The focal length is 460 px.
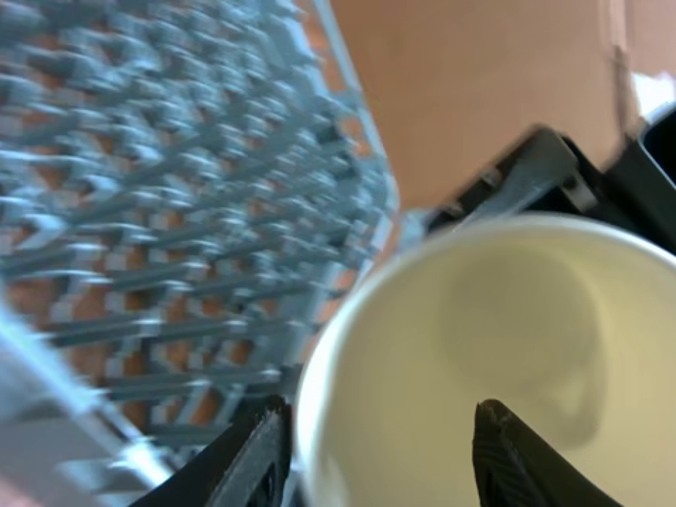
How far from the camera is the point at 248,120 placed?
49.8 centimetres

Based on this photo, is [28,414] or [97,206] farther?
[97,206]

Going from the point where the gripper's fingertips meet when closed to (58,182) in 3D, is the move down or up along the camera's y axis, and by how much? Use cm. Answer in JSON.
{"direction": "up", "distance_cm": 8.1}

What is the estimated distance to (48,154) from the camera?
321 millimetres

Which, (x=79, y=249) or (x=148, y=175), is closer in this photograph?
(x=79, y=249)

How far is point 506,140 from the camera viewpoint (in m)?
0.79

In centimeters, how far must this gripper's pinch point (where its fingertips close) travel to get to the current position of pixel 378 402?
3.2

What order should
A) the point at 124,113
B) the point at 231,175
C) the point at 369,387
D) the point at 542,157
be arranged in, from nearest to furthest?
1. the point at 369,387
2. the point at 542,157
3. the point at 124,113
4. the point at 231,175

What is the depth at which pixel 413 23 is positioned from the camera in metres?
0.74

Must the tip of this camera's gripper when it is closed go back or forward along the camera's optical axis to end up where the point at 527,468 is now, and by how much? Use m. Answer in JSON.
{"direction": "back", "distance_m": 0.032}

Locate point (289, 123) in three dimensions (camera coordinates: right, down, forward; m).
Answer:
(-0.056, -0.153, 0.547)

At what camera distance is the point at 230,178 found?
1.539 feet

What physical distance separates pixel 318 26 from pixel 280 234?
0.26m

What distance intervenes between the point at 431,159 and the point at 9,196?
2.265ft

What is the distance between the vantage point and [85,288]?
0.33 m

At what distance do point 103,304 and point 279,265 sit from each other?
18.1cm

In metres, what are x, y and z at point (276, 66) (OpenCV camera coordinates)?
(-0.070, -0.217, 0.541)

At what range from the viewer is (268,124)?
52.1 cm

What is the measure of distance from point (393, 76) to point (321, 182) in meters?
0.34

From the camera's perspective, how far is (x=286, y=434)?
3.67 inches

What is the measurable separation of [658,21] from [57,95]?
2.527 ft

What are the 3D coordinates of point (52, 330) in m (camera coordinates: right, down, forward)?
(-0.177, 0.048, 0.302)

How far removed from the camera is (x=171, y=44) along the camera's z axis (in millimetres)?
427

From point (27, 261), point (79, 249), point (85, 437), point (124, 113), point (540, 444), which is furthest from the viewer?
point (124, 113)

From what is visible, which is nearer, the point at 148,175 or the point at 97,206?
the point at 97,206

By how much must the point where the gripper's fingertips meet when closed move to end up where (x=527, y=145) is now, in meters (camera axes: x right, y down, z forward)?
(0.064, -0.075, 0.074)

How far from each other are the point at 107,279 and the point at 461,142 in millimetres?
654
